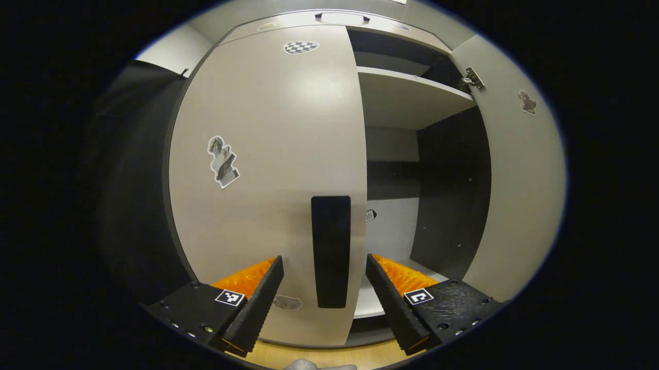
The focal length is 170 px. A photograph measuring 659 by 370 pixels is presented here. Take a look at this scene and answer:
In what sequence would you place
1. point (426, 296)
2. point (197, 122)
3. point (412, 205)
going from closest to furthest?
point (426, 296) < point (197, 122) < point (412, 205)

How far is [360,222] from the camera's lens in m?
0.168

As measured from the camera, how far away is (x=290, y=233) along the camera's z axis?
164mm

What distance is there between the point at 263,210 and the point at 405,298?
153mm

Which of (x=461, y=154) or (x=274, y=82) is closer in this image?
(x=274, y=82)

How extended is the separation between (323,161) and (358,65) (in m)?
0.361

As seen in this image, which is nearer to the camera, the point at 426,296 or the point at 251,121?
the point at 426,296

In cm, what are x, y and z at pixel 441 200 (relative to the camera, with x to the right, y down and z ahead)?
(27.6, 3.5, 32.6)

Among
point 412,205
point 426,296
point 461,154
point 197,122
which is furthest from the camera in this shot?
point 412,205

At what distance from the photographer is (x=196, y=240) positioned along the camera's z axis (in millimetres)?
157

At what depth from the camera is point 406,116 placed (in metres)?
0.332

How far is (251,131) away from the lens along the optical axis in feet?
0.506

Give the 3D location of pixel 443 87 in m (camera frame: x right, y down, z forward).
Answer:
(0.191, -0.188, 0.170)

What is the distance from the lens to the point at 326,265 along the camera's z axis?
0.473 feet

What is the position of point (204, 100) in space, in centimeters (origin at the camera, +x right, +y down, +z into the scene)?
(-16.6, -13.2, 14.5)

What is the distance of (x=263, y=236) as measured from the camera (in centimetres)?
16.3

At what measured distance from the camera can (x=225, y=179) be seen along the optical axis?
0.156 meters

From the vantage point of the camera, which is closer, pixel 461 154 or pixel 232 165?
pixel 232 165

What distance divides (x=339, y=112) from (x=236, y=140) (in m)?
0.117

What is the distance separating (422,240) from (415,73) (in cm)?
54.6

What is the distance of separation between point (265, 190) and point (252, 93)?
134 mm

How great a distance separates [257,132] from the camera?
155mm

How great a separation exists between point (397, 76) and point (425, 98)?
93 millimetres
